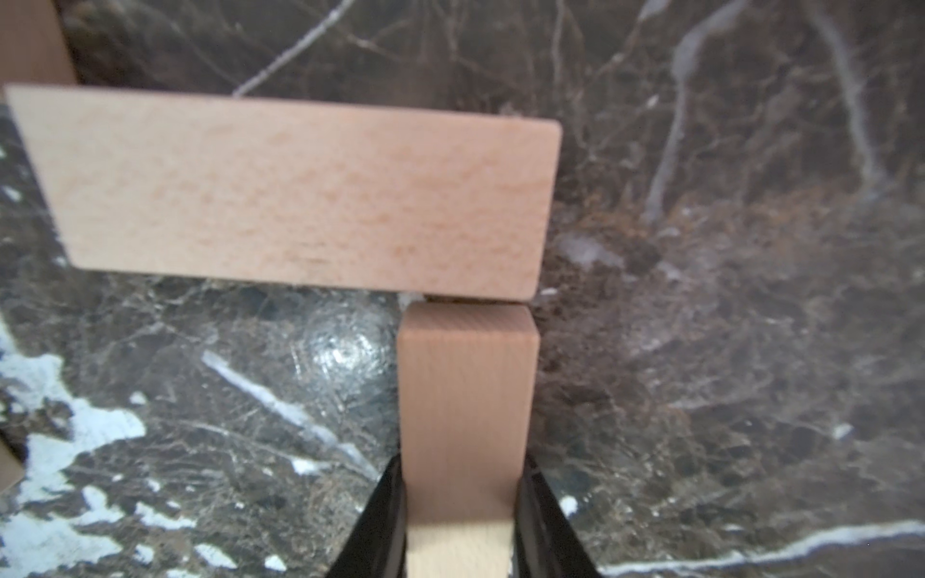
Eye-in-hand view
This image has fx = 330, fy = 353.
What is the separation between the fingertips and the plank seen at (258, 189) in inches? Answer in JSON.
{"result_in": 3.4}
